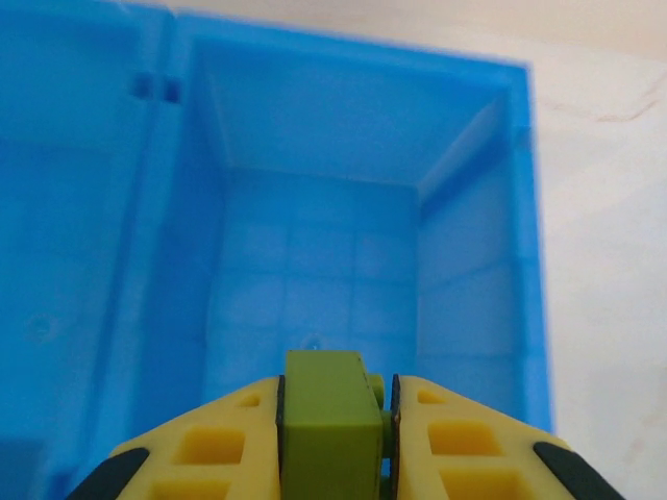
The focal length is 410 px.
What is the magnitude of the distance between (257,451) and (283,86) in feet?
0.534

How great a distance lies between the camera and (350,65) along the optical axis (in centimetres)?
17.3

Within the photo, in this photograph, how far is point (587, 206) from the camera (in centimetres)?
29.9

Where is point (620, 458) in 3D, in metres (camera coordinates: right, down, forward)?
(0.181, 0.132, 0.256)

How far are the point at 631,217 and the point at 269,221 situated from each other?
266 mm

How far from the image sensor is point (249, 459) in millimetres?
60

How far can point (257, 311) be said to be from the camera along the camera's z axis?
0.243 meters

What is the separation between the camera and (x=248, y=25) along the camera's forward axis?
0.536 ft

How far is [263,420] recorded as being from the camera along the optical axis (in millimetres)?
71

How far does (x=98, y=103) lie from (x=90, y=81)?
17 millimetres

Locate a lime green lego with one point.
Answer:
(328, 400)

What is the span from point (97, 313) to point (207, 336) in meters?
0.105

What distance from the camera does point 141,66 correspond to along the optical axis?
153 millimetres

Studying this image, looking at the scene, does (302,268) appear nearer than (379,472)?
No

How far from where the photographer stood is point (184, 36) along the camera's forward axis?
158mm

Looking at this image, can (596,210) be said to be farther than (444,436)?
Yes

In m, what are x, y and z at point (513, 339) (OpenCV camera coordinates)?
(0.069, 0.035, 0.158)

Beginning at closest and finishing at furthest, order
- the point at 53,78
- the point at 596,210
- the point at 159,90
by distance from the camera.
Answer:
the point at 159,90 → the point at 53,78 → the point at 596,210

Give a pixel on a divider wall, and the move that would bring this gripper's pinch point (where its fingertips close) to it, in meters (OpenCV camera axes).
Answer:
(157, 261), offset (-0.062, -0.031, 0.046)
